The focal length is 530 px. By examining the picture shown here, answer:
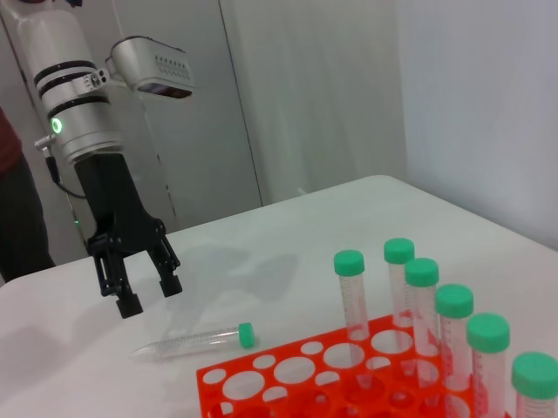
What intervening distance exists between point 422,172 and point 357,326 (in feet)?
1.59

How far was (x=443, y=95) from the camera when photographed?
2.419 feet

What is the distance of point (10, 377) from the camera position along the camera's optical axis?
0.53 m

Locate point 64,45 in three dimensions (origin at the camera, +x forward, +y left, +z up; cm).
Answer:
(46.0, 19.1, 14.3)

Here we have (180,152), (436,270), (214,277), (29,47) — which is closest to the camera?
(436,270)

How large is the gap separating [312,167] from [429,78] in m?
0.67

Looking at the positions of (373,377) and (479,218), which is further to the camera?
(479,218)

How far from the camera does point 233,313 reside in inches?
22.82

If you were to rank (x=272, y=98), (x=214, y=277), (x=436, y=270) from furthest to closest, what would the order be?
(x=272, y=98)
(x=214, y=277)
(x=436, y=270)

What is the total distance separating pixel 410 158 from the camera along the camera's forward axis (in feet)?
2.86

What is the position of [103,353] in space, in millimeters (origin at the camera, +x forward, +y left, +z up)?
(547, 187, -147)

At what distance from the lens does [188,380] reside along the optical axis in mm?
485

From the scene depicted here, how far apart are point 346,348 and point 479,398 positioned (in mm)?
161

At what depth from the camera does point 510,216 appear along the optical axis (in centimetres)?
67.9

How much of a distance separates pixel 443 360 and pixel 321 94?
0.94 metres

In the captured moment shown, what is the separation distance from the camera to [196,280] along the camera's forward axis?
0.66 metres

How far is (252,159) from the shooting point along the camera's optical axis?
1.88 metres

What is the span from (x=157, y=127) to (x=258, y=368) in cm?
144.9

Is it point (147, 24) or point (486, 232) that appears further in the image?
point (147, 24)

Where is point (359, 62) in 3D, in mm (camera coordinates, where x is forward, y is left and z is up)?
(1041, -147, 292)

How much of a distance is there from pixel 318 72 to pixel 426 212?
1.861 ft

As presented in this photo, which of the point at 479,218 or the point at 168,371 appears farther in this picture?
the point at 479,218

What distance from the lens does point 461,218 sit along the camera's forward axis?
0.72 meters
